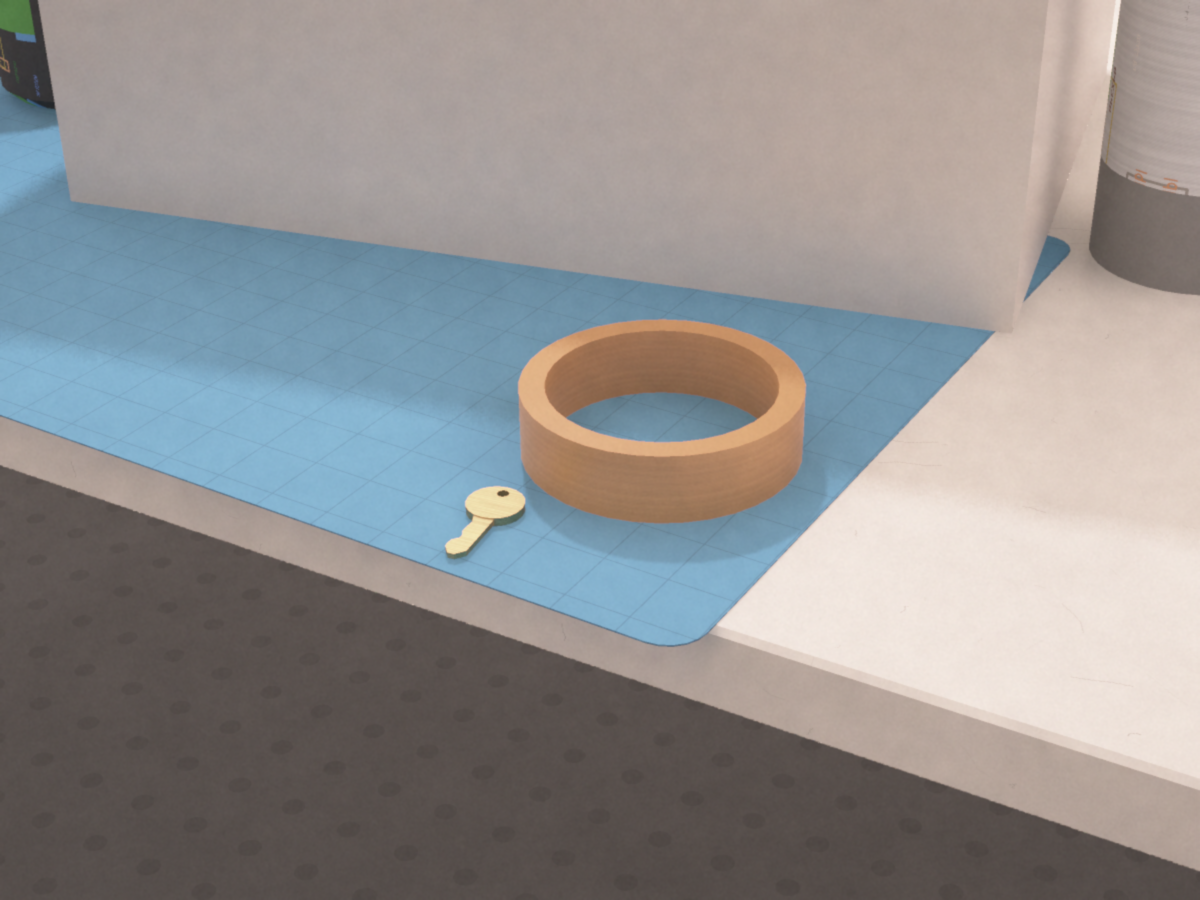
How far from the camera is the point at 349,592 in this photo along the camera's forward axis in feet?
5.352

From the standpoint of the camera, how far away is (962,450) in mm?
622

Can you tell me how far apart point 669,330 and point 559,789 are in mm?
818

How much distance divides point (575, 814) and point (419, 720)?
0.544 feet

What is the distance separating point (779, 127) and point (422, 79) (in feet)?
0.462

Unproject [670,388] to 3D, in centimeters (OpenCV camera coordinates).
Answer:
(2.4, -2.1, 65.5)

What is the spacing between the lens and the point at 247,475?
61.1 cm

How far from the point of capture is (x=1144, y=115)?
2.298 feet

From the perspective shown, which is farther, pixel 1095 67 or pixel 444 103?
pixel 1095 67

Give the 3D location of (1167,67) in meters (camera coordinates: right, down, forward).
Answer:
(0.206, -0.139, 0.686)

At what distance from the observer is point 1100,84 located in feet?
2.990

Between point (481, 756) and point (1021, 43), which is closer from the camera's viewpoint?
point (1021, 43)

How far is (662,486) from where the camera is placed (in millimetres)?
577

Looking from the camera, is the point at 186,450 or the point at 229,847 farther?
the point at 229,847

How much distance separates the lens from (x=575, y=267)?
2.433 ft

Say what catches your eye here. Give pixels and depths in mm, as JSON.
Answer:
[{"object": "key", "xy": [486, 516], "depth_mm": 583}]

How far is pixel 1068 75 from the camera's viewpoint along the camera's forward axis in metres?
0.743

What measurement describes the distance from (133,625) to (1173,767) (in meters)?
1.235
